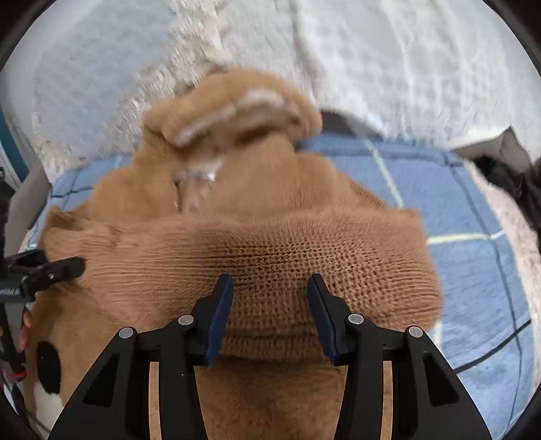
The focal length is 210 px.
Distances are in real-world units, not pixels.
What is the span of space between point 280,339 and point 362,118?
1.058 ft

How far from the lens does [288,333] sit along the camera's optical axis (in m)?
0.104

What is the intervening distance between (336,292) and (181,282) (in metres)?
0.098

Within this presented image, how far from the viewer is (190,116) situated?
20.8 cm

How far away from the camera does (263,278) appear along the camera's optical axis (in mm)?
121

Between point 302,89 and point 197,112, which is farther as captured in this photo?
point 302,89

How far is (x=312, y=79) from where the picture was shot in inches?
9.76

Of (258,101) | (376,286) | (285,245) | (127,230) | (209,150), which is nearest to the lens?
(376,286)

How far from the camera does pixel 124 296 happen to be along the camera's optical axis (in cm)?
12.5

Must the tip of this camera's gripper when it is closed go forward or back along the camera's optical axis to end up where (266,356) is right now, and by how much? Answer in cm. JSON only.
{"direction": "back", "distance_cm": 2.6}

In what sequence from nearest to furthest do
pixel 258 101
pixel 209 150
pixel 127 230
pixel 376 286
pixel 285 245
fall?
pixel 376 286 → pixel 285 245 → pixel 127 230 → pixel 258 101 → pixel 209 150

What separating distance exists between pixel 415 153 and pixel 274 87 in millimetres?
233

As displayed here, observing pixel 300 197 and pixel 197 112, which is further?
pixel 197 112

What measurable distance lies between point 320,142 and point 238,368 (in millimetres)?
312

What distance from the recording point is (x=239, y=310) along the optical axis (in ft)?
0.368

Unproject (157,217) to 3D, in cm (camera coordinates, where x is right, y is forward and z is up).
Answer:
(-12.4, 20.8, 1.1)

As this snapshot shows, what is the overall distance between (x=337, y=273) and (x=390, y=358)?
6.1cm

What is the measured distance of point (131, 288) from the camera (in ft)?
0.419

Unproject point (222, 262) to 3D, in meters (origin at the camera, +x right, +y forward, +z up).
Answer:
(-0.030, 0.130, -0.023)

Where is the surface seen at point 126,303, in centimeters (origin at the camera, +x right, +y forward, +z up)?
(-10.9, 12.3, -5.8)

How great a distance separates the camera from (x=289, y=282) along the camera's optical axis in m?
0.117

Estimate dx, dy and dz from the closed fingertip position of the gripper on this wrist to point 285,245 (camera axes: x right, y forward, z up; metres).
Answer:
(0.009, 0.002, 0.025)

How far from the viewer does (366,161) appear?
0.876 ft

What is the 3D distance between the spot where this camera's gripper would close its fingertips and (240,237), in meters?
0.037

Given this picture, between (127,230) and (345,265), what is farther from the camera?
(127,230)

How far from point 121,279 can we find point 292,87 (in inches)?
10.12

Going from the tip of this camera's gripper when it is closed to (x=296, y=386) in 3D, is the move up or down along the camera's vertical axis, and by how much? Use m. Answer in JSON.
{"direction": "down", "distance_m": 0.054}
